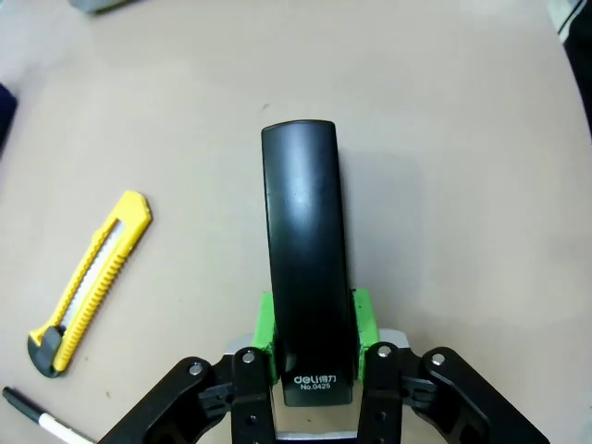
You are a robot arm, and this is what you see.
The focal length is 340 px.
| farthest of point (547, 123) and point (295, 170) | Point (547, 123). |
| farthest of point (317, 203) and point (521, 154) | Point (521, 154). |
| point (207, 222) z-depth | 172 millimeters. |
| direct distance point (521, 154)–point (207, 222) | 175 millimeters. |
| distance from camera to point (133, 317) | 171 millimeters. |
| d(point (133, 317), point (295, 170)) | 128 millimeters. |
